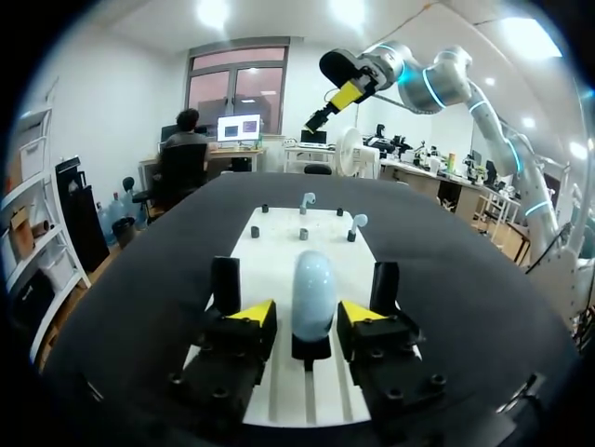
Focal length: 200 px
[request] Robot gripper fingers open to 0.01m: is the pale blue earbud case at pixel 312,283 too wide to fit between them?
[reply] Yes.
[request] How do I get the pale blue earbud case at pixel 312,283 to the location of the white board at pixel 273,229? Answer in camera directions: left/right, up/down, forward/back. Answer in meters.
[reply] 0.046m to the left, 0.025m up, 0.166m forward.
